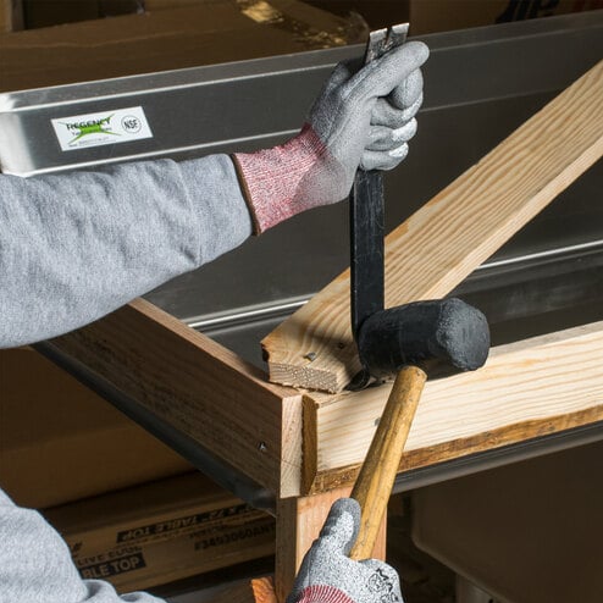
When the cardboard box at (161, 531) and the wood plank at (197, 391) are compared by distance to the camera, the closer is the wood plank.
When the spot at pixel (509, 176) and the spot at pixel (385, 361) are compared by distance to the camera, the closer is the spot at pixel (385, 361).
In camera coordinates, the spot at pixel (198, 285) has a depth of 8ft.
